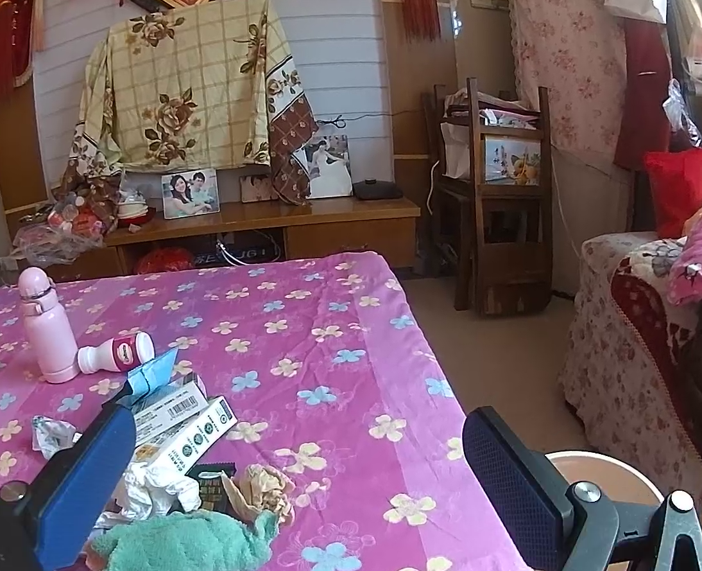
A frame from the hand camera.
Looking at this photo, what's the depth of the green cloth at <179, 541> in centimeters? Answer in JSON.
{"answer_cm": 20.0}
Depth reading at the sofa at <605, 351> in centimeters? Answer in JSON.
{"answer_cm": 78.9}
how far away is the point at <179, 48> from the point at <34, 306>
Use centimeters. Answer in JSON.
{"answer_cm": 142.7}
Guess how far the point at <462, 260> is from the lens. Use centimeters. Answer in JSON.
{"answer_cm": 152.8}
Between the point at <226, 319> and the sofa at <605, 351>, what's the distance in centimeters? Answer in JSON.
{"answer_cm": 83.7}
Please tell me the depth of the point at <34, 306> as seen from the camera. Use centimeters. Answer in JSON.
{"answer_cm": 39.6}
